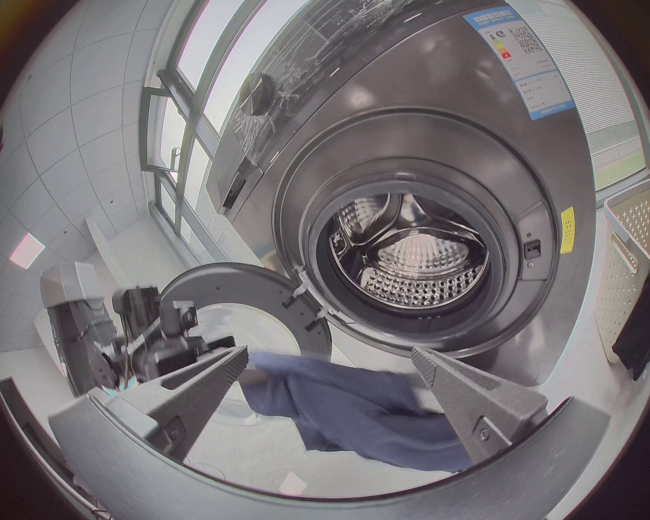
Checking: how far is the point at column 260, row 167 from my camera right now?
239 millimeters or so.
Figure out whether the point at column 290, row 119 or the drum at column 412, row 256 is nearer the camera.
That's the point at column 290, row 119.
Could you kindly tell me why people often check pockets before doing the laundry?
To remove tissues, coins or keys
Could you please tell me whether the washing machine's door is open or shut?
The washing machine's door is open.
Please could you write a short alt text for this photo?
Gripper holding blue cloth by a washing machine
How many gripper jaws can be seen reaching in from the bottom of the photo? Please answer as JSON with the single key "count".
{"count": 2}
